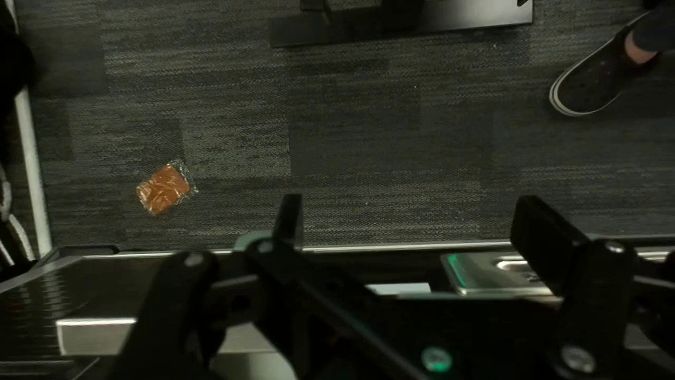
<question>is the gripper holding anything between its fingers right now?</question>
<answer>No, there's nothing held between the fingers.</answer>
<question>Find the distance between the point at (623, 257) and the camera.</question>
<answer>Roughly 11.1 cm from the viewpoint.</answer>
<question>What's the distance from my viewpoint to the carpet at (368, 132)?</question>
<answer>About 106.3 cm from the camera.</answer>
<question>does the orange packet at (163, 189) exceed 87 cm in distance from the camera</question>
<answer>yep</answer>
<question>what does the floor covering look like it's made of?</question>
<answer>Woven carpet tile</answer>
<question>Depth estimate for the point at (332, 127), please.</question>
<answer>The camera is 107.2 cm from the point at (332, 127).</answer>
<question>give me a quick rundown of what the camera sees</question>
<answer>The view looks down at a dark grey patterned floor with a small orange item in clear wrapping lying on the left. Someone's dark shoe with a pale sole edge is at the upper right. The black gripper fills the bottom, over a metal-edged surface with a shiny metal piece on the right.</answer>
